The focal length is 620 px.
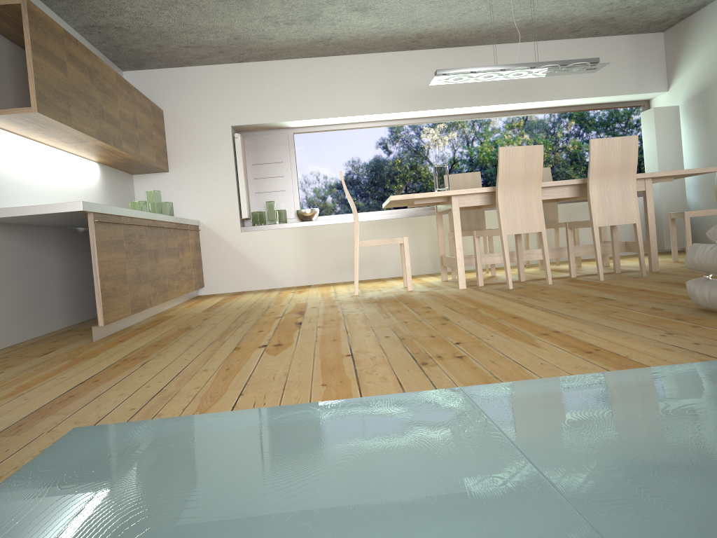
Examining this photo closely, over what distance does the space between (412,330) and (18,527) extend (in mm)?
2053

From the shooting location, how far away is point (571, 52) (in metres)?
6.88

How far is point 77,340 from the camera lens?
3.72m

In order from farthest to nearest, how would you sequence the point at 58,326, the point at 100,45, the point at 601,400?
the point at 100,45, the point at 58,326, the point at 601,400

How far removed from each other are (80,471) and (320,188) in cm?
591

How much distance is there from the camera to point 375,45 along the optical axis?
256 inches

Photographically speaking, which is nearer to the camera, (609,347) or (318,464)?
(318,464)

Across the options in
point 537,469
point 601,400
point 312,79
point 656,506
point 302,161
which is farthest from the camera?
point 302,161

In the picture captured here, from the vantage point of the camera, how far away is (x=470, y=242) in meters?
6.85

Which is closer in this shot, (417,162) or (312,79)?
(312,79)

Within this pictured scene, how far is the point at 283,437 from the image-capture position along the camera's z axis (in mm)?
1495

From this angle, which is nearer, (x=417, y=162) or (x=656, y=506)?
(x=656, y=506)

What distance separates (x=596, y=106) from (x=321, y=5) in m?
3.76

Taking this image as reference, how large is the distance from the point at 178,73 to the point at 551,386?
19.5ft

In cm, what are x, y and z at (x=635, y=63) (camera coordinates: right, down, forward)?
(309, -209, 693)

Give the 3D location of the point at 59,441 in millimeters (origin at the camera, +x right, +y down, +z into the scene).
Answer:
(-784, 502, 1630)

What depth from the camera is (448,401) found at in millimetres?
1677

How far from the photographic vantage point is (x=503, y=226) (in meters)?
4.48

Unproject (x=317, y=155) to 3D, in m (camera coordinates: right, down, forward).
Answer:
(-0.47, -1.10, 7.16)

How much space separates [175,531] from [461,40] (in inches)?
249

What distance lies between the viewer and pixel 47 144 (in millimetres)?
4543

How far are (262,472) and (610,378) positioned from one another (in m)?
1.04

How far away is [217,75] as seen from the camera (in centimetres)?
666
